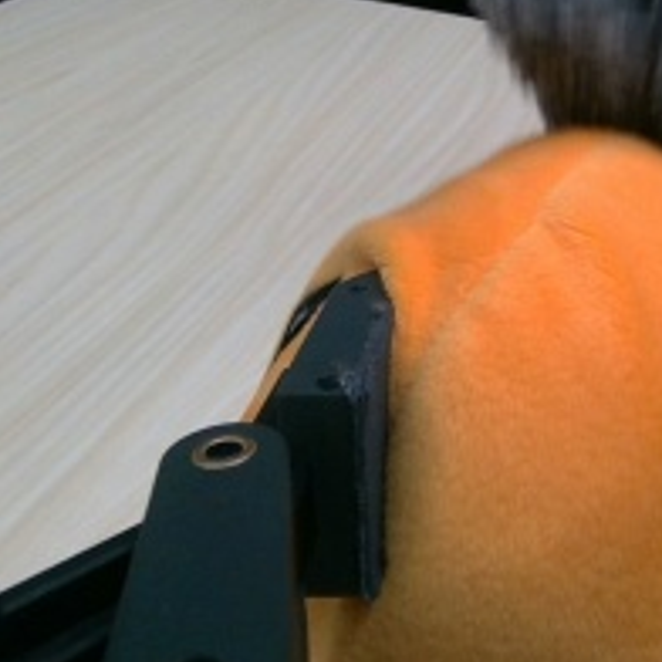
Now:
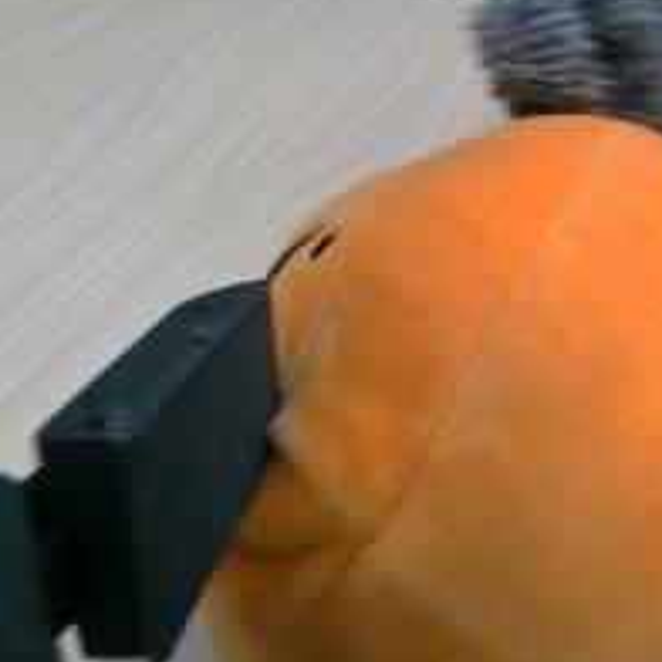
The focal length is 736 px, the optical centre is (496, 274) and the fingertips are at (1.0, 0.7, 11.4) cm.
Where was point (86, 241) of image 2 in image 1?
[157, 300]
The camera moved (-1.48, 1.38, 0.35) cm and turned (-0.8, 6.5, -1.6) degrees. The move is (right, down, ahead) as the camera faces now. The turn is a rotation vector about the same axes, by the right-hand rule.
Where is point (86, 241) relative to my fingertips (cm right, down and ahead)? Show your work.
In image 1: (157, 300)
Lens distortion: small
With the camera's turn undone = (157, 300) rotated by (0.8, -6.5, 1.6) degrees = (49, 280)
Disparity in y = 280 - 241 = 39 px
Pixels from centre = 280 - 274 = 6 px
Depth = (focal length * move down - pixels from centre * move ahead) / disparity = (736 * 1.38 - 6 * 0.35) / 39 = (1015.68 - 2.1) / 39 = 1013.58 / 39 = 26.0 cm
Right of the camera = (x - centre x) * depth / focal length = (86 - 496) * 26.0 / 736 = -14.5 cm
Down from the camera = (y - centre y) * depth / focal length = (241 - 274) * 26.0 / 736 = -1.2 cm
From the fingertips = (right, down, depth) - fingertips = (-14.5, -1.2, 26.0) - (1.0, 0.7, 11.4) = (-15.5, -1.9, 14.6) cm
Between the fingers? no
